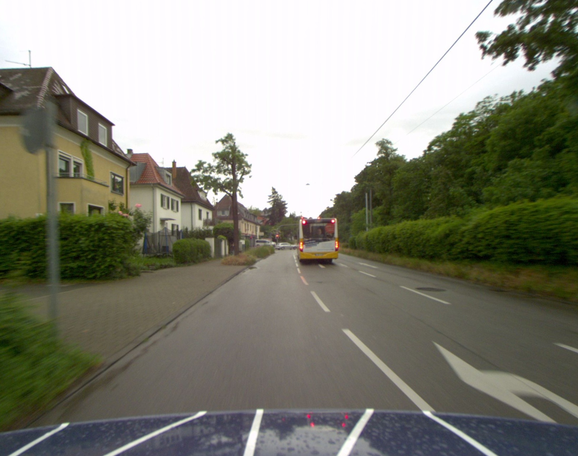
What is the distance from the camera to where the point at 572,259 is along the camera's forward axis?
9.00 meters

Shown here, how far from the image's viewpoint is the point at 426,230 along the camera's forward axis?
17139mm

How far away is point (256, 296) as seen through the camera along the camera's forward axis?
31.8 feet

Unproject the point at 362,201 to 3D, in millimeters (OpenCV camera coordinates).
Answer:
(14965, -5408, 70483)

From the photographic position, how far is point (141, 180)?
30661 mm

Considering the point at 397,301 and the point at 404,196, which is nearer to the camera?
the point at 397,301

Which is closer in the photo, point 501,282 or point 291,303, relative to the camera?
point 291,303

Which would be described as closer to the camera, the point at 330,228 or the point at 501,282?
the point at 501,282

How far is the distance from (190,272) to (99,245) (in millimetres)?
5059

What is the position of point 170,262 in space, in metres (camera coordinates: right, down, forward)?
(-7.98, 2.29, 20.90)

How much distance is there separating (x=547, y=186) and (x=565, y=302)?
11242 millimetres

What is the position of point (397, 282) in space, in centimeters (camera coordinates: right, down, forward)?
(385, 203, 1209)

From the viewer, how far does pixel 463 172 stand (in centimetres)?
3082

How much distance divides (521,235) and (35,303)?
545 inches

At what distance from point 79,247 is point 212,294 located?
5.89 metres

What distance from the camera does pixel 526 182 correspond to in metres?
19.1

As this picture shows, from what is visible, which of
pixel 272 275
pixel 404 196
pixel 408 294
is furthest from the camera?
pixel 404 196

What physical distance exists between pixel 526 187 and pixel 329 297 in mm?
14934

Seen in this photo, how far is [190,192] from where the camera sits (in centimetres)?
4384

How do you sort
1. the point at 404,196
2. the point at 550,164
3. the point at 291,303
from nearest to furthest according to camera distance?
the point at 291,303 → the point at 550,164 → the point at 404,196

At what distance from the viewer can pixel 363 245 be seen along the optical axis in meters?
33.6

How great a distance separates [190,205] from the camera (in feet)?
142

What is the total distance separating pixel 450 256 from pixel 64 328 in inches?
593
